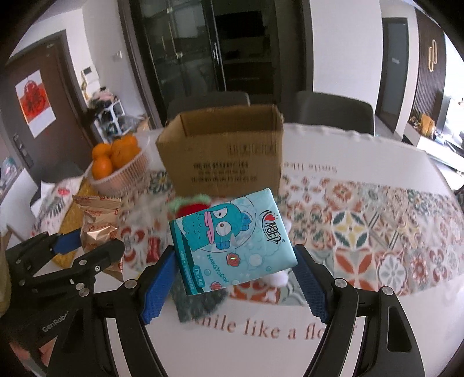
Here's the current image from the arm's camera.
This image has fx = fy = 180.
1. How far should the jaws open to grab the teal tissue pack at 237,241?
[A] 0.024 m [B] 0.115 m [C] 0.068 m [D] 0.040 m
C
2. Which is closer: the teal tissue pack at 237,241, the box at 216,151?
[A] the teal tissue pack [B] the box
A
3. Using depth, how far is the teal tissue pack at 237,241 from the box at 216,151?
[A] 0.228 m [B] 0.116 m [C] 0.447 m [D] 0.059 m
A
